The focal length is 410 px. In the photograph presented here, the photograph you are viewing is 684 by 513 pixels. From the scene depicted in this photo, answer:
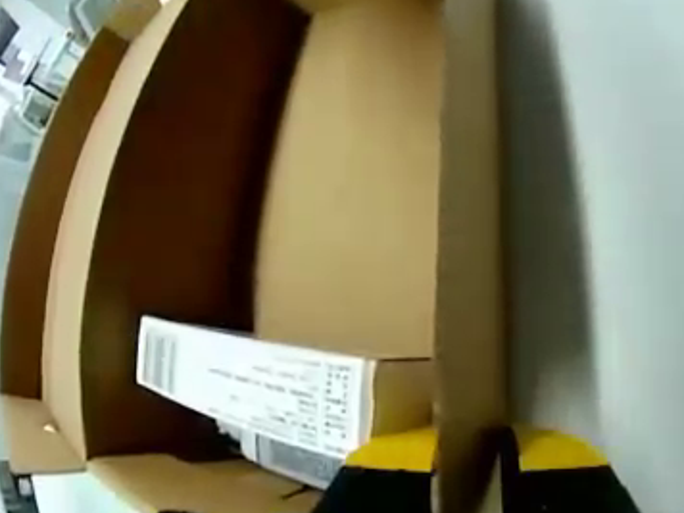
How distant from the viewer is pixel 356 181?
0.202 meters

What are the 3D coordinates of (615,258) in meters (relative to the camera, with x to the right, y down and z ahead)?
(0.104, 0.001, 0.131)

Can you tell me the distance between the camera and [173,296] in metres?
0.196

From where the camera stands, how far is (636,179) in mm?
132

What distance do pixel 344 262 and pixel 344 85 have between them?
106mm

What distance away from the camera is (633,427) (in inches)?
4.41

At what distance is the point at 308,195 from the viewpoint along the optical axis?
21.7 cm

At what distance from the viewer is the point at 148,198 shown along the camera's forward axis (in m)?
0.186

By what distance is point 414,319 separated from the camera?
17.0 centimetres

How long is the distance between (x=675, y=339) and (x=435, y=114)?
15.1cm

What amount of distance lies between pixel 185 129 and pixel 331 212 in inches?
3.71

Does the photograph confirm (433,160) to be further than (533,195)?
Yes

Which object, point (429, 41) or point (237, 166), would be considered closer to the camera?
point (429, 41)

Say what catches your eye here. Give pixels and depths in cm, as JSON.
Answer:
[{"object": "small white carton", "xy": [275, 385], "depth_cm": 12.0}, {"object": "shoe box", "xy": [469, 170], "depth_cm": 10.6}]

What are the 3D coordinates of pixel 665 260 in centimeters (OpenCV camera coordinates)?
(12.2, 0.2, 11.9)

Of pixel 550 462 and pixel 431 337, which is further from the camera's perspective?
pixel 431 337

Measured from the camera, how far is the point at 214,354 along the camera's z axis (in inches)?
5.38

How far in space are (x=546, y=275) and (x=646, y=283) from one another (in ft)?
0.134
